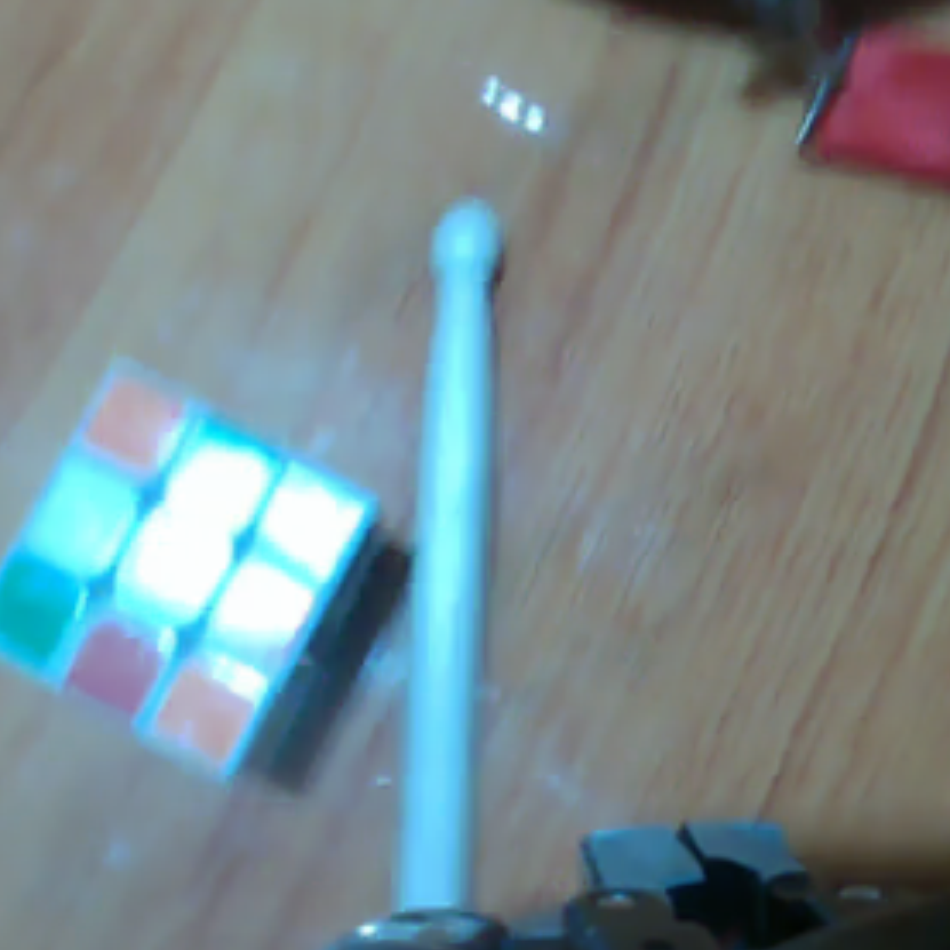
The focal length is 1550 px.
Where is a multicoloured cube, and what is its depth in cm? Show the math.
Pixel: (173, 595)
Edge pixels: (115, 711), (263, 444)
Apparent size = √((263 − 115)² + (711 − 444)²) = 305 px
Actual size ≈ 5.4 cm
Depth = focal length × actual size / apparent size = 1550 × 5.4 / 305 = 27.4 cm
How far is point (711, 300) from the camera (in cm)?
33.5
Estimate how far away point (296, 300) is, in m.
0.34
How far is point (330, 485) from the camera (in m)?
0.28
